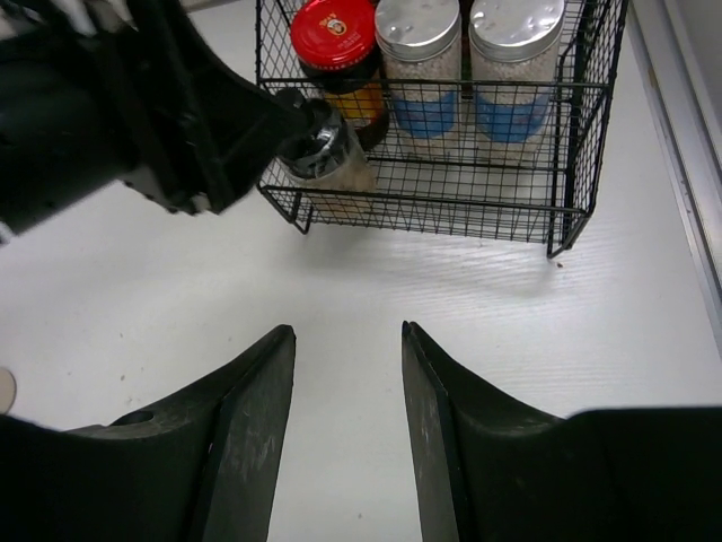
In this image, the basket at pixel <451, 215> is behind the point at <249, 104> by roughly 21.9 cm.
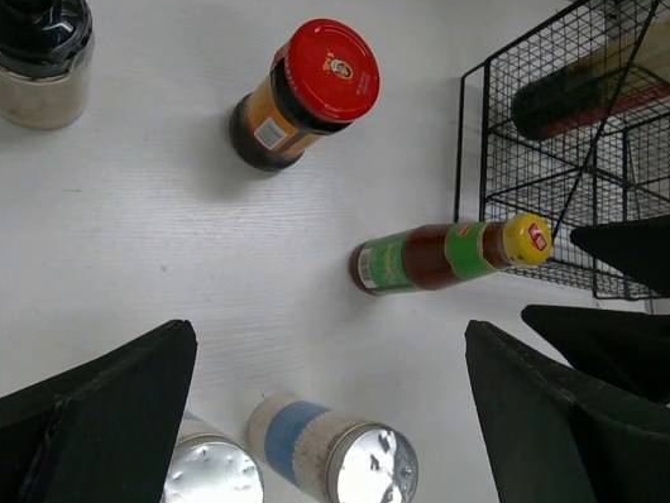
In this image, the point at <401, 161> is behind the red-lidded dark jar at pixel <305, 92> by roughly 19.6 cm.
